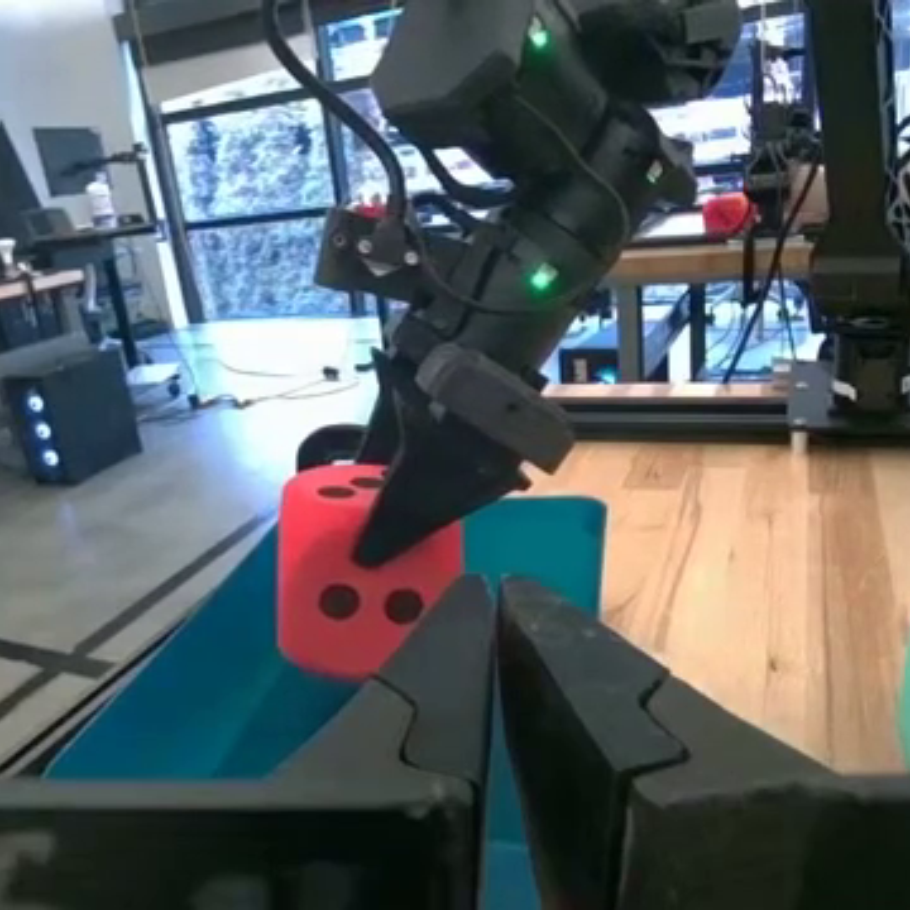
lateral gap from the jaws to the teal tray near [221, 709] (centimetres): 11.0 to the left
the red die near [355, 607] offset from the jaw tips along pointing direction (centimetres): 20.7
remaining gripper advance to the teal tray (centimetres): 23.5
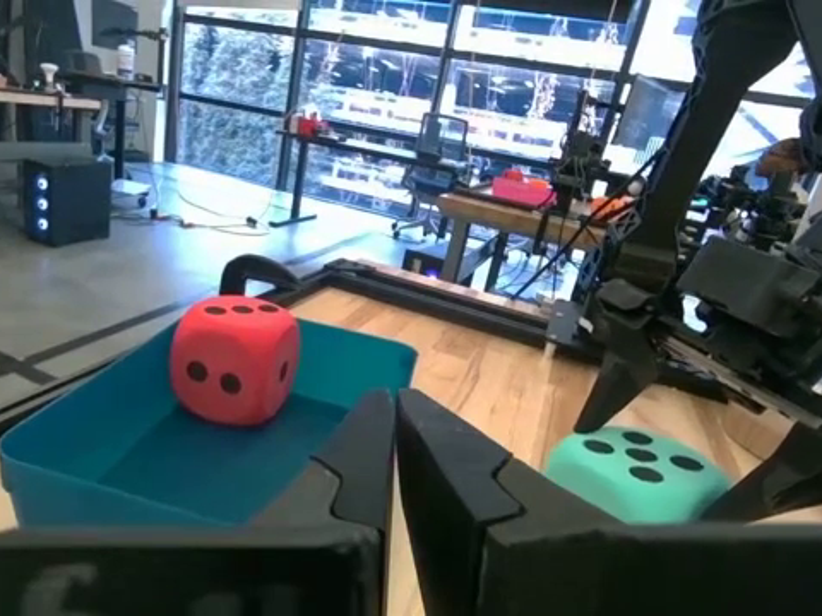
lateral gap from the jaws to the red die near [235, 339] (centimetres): 9.1 to the left
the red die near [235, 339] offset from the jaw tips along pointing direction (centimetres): 26.9
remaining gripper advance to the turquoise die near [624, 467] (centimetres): 16.3
